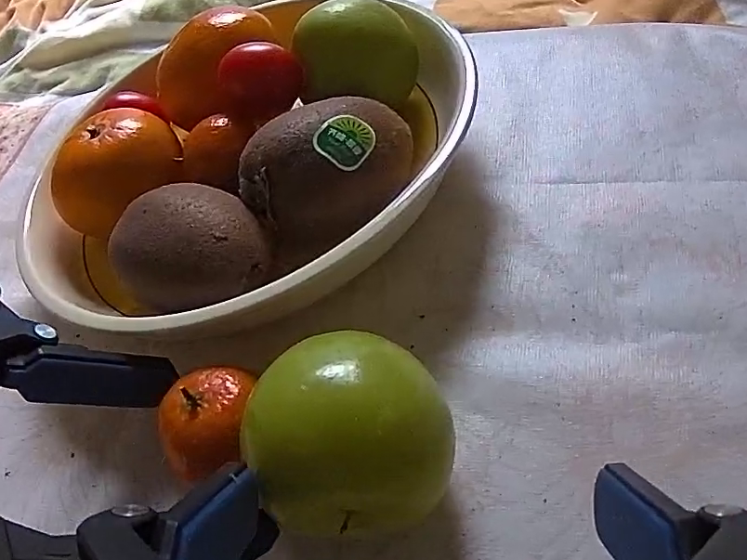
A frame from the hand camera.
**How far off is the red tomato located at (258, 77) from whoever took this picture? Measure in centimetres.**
Maybe 24.7cm.

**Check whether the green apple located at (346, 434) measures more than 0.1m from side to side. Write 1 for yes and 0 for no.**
0

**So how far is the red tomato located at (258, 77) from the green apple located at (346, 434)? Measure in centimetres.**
Best guess: 15.5cm.

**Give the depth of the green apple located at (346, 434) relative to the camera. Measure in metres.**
Roughly 0.155m.

